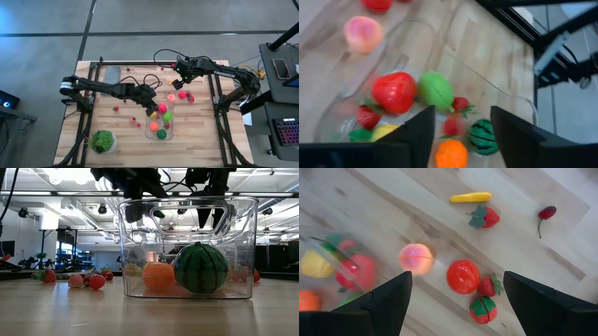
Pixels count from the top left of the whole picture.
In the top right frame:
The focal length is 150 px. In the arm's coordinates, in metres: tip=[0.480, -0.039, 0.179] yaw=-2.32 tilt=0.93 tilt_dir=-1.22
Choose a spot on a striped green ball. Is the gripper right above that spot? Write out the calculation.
Striped green ball: pixel (482, 137)
Going straight down, the gripper lands at: (402, 135)
Gap right in the picture ≈ 0.119 m
Gap up in the picture ≈ 0.001 m
Picture right, in the arm's axes = (cos(yaw), sin(yaw)) = (cos(-2.32), sin(-2.32)) = (-0.681, -0.732)
Picture up, in the arm's axes = (-sin(yaw), cos(yaw)) = (0.732, -0.681)
Move = gap right × picture right + gap up × picture up = 0.119 × (-0.681, -0.732) + 0.001 × (0.732, -0.681) = (-0.080, -0.088) m
Goal = tip + move = (0.480, -0.039) + (-0.080, -0.088) = (0.400, -0.127) m
Distance to move = √((-0.080)² + (-0.088)²) = 0.119 m
Lined up (within 0.02 m)? 0.119 ≥ 0.02, so no
